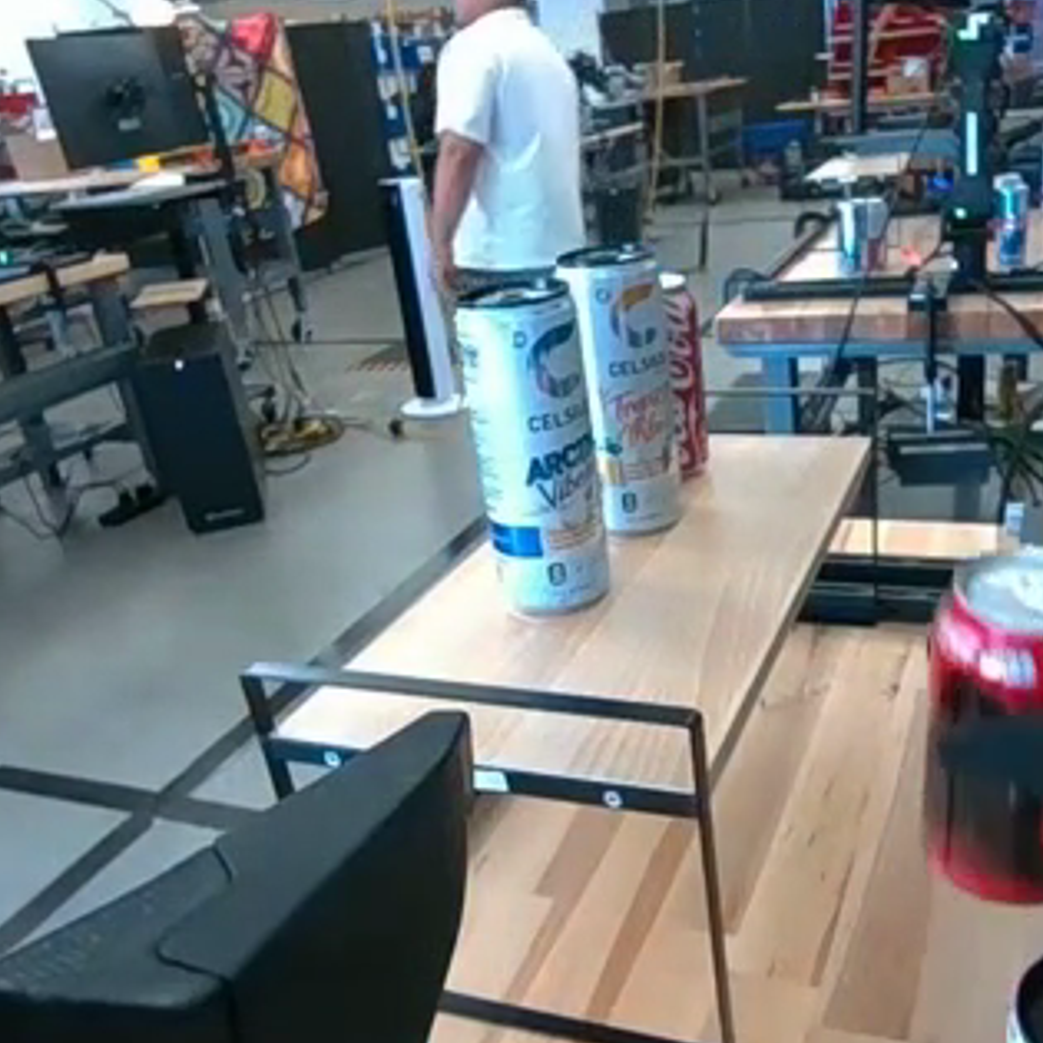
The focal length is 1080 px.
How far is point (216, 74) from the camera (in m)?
4.199
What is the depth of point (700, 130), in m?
4.514
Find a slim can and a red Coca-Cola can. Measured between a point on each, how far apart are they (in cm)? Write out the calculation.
Slim can: pixel (518, 352), depth ~ 48.0 cm
Red Coca-Cola can: pixel (1028, 620), depth ~ 34.8 cm
Gap across the image ~ 21.7 cm
Depth gap = 48.0 - 34.8 = 13.2 cm
Straight-line distance = sqrt(gap across the image**2 + depth gap**2) = sqrt(21.7**2 + 13.2**2) = 25.4 cm
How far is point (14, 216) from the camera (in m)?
3.501
